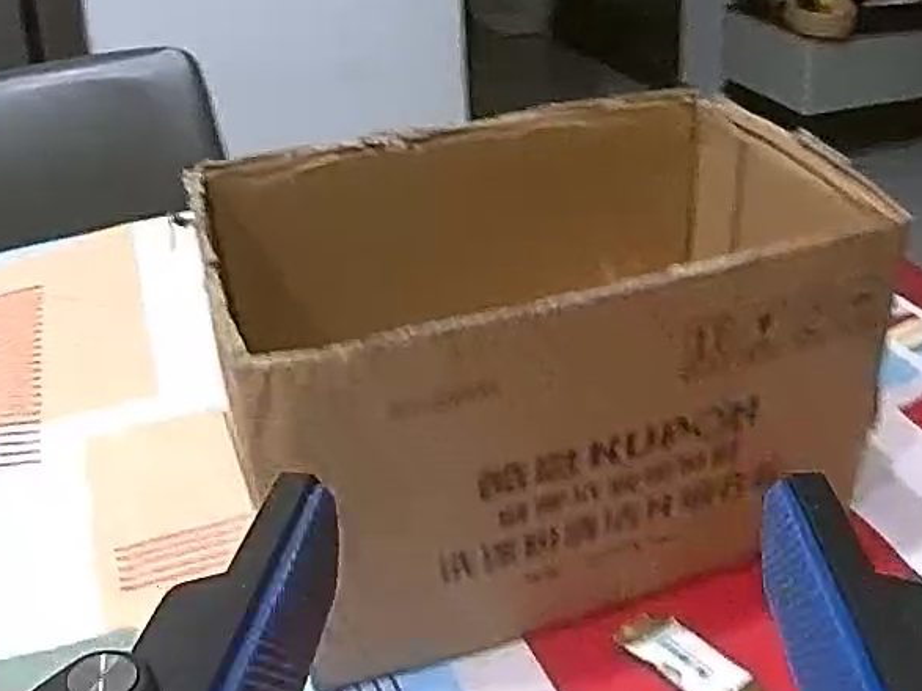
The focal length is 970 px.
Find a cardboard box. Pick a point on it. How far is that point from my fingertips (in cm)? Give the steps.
Where the fingertips would meet: at (547, 499), depth ≈ 13.1 cm
Cardboard box: at (547, 346), depth ≈ 27.9 cm
Forward = object depth − fingertip depth = 27.9 − 13.1 = 14.8 cm
Right of the fingertips ≈ 0.0 cm
Down from the fingertips ≈ -0.6 cm
Straight-line distance = √(forward² + right² + down²) = √(14.8² + 0.0² + (-0.6)²) = 14.8 cm
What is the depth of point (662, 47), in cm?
314.8
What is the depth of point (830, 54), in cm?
235.9
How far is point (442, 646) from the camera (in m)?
0.328
